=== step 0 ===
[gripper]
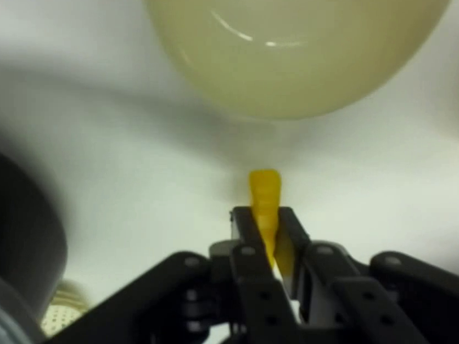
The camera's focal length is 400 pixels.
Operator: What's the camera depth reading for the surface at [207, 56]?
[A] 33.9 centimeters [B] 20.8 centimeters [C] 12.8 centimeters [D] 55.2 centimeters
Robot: [C]
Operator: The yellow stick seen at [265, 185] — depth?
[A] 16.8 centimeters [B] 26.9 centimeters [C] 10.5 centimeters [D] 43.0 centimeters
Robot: [A]
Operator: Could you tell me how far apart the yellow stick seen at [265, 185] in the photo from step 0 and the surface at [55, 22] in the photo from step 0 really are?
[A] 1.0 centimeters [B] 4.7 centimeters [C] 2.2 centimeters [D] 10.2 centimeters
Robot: [D]
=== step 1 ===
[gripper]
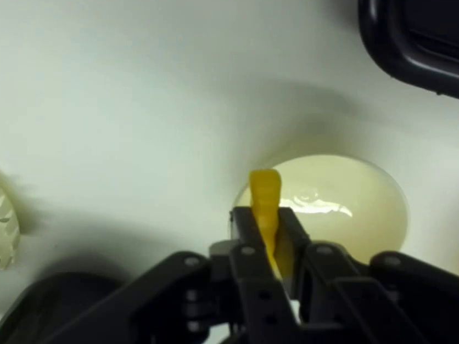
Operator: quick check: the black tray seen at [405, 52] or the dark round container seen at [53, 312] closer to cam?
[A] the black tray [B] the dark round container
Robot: [A]
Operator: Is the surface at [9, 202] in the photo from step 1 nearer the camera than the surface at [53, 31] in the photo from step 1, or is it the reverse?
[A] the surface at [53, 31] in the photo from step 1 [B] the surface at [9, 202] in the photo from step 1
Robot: [A]
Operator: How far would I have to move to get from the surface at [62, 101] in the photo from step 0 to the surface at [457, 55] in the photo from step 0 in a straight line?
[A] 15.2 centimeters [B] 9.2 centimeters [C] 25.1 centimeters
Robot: [A]
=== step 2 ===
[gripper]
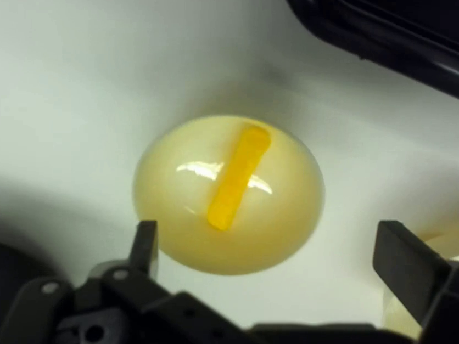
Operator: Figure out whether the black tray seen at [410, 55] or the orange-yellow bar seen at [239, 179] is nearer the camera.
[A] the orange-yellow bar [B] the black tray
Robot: [B]
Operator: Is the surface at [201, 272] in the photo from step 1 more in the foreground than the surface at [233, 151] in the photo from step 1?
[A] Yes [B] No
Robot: [A]
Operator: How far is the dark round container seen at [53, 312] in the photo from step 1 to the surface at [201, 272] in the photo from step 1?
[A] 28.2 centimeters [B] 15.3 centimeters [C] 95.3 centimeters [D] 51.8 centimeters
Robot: [B]
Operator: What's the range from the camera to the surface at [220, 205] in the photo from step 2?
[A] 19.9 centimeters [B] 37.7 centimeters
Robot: [A]
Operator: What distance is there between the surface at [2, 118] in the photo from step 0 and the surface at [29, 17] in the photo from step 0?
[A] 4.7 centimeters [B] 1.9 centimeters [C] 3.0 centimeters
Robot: [A]
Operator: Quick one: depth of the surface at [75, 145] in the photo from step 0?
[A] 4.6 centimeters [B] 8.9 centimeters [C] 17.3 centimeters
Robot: [C]
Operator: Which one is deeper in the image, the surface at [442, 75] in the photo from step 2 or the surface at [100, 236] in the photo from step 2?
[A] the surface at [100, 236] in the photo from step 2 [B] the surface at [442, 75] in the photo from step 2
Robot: [A]
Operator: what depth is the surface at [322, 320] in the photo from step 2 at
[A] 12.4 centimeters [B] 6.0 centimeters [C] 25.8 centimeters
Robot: [C]
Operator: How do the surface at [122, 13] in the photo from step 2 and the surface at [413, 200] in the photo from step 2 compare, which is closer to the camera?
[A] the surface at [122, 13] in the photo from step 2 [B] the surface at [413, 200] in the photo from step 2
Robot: [A]
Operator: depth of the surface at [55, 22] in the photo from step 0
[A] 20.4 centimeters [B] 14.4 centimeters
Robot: [B]
